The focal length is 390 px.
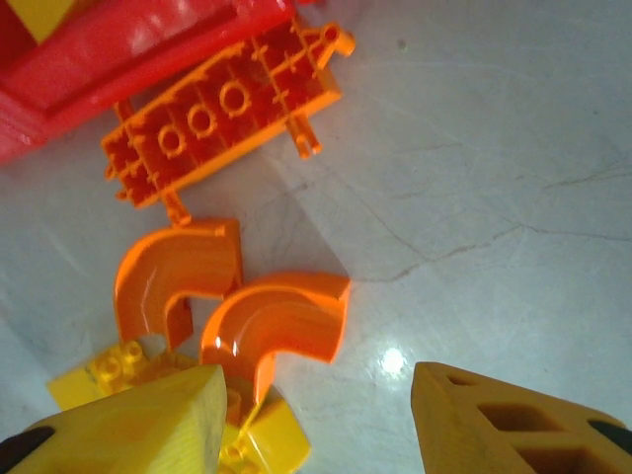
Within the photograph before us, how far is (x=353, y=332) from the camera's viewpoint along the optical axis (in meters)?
0.17

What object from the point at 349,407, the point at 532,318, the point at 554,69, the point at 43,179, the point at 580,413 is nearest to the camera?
the point at 580,413

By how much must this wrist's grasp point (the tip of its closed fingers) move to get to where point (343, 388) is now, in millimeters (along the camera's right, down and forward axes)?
(14, 36, 90)

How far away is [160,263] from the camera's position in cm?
17.9

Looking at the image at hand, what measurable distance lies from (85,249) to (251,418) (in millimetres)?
127

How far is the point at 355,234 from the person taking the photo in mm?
160

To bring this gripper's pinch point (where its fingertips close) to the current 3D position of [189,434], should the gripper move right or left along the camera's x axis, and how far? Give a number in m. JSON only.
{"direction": "left", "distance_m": 0.023}

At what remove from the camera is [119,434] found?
0.213 feet

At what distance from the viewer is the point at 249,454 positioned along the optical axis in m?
0.19

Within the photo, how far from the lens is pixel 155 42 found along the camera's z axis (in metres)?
0.13

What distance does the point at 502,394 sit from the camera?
0.07 metres

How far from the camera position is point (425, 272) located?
0.509 feet

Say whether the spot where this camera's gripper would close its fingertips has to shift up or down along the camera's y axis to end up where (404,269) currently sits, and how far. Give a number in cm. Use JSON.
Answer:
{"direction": "up", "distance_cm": 2.3}

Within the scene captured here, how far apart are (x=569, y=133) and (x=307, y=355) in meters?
0.13

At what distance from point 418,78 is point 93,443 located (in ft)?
0.45

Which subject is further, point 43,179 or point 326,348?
point 43,179

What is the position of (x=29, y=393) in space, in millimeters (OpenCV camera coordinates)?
(-195, 107, 265)

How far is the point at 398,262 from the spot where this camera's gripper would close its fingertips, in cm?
7.7

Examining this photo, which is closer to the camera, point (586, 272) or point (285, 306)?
point (586, 272)

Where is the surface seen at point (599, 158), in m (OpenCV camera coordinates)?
(0.095, -0.026, 0.126)

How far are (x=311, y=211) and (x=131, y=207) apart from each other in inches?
3.73

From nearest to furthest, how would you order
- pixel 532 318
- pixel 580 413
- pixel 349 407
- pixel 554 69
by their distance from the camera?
pixel 580 413
pixel 554 69
pixel 532 318
pixel 349 407

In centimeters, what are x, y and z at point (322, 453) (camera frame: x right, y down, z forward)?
(0.6, 11.1, 19.8)

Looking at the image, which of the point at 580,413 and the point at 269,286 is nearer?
the point at 580,413

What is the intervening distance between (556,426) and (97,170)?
208 millimetres

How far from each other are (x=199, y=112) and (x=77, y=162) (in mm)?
95

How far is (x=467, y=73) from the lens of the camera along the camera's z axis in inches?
5.19
